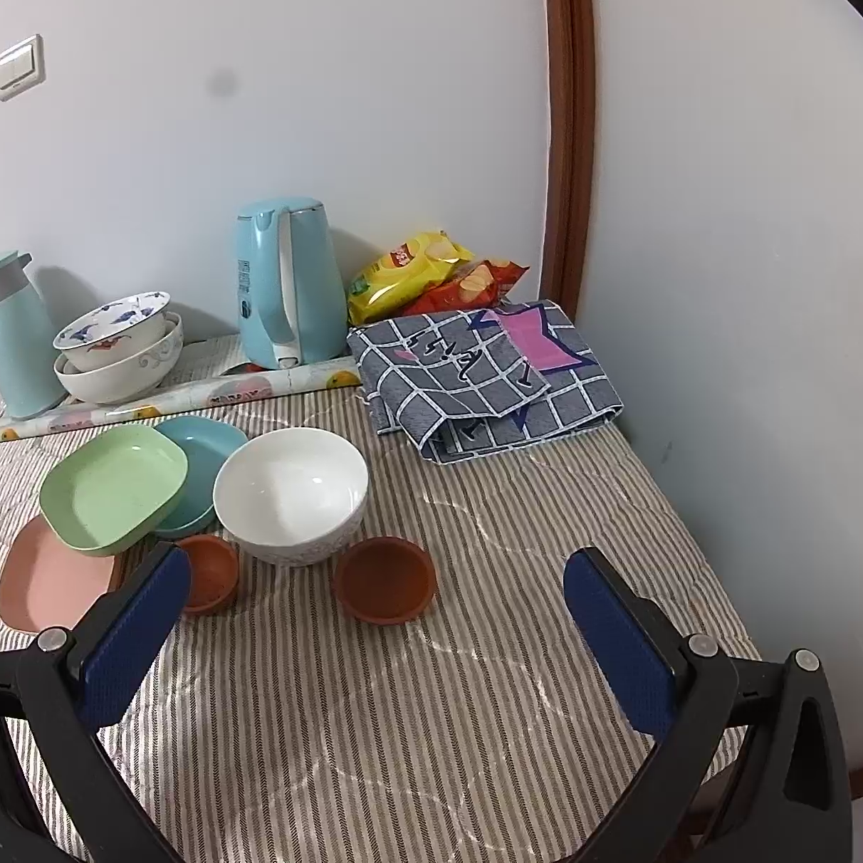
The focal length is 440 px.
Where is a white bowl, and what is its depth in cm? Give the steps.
Location: (288, 495)
Edge pixels: (213, 497), (366, 497)
Size in pixels = 366 - 213 = 153 px
Real size ~ 12.0 cm
Depth = focal length * real size / size in pixels = 440 * 12.0 / 153 = 34.5 cm
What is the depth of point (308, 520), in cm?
36.4
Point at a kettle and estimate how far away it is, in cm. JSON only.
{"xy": [292, 295], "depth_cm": 47.4}
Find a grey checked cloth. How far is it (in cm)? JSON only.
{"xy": [470, 382], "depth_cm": 45.4}
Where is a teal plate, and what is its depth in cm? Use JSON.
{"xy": [205, 440], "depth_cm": 43.8}
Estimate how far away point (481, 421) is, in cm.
44.1
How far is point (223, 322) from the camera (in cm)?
64.2
